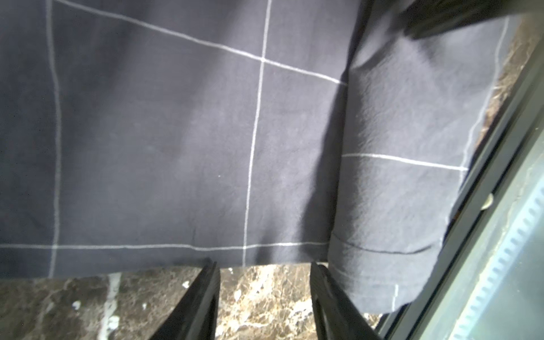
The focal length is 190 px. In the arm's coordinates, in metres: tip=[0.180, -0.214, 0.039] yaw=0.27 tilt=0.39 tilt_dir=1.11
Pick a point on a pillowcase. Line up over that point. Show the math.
Pillowcase: at (177, 133)
Spot straight below the gripper: (259, 247)
Offset right in the picture ≈ -0.039 m
Offset up in the picture ≈ 0.065 m
Picture right, in the arm's axes = (cos(yaw), sin(yaw)) = (cos(0.27), sin(0.27)) = (0.964, 0.267)
Picture up, in the arm's axes = (-sin(yaw), cos(yaw)) = (-0.267, 0.964)
Move = offset right × picture right + offset up × picture up = -0.039 × (0.964, 0.267) + 0.065 × (-0.267, 0.964) = (-0.055, 0.052) m
New position = tip + move = (0.180, -0.214) + (-0.055, 0.052) = (0.125, -0.162) m
Length of the move = √((-0.055)² + 0.052²) = 0.076 m
Lined up already (within 0.02 m)? 0.076 ≥ 0.02, so no
